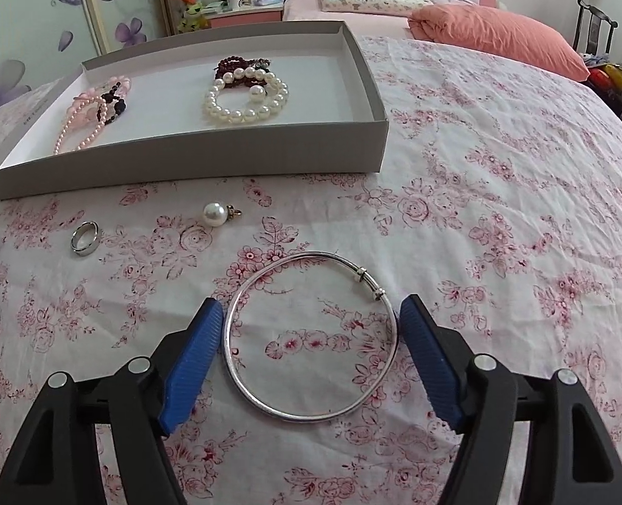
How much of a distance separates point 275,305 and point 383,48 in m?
0.313

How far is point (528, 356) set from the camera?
109mm

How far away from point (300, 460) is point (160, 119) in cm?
24.3

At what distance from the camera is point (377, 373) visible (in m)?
0.112

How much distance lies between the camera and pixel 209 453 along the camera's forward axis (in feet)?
0.309

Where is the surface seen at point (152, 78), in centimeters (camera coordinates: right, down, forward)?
(-16.7, -17.8, 25.4)

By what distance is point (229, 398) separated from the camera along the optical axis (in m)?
0.107

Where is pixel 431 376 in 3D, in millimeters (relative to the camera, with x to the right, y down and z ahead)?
(36, 38, 84)

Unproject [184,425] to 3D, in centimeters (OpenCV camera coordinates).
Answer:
(-4.9, 6.9, 10.0)

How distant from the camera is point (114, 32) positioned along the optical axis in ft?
3.545

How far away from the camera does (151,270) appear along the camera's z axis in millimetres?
137

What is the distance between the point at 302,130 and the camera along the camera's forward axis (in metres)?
0.141

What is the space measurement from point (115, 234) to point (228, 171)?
7.5 cm

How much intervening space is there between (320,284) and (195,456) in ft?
0.296

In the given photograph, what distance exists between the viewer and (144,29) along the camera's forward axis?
1.358 m

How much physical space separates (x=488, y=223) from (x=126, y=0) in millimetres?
2042

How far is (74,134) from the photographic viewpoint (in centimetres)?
20.9

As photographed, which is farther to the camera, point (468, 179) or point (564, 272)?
point (468, 179)

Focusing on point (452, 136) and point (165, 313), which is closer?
point (165, 313)

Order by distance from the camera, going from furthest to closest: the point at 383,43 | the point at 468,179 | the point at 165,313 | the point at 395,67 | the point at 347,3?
the point at 347,3
the point at 383,43
the point at 395,67
the point at 468,179
the point at 165,313

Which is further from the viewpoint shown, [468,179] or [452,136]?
[452,136]

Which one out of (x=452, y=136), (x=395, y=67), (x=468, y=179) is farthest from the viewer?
(x=395, y=67)

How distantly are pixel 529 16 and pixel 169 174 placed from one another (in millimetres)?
2893
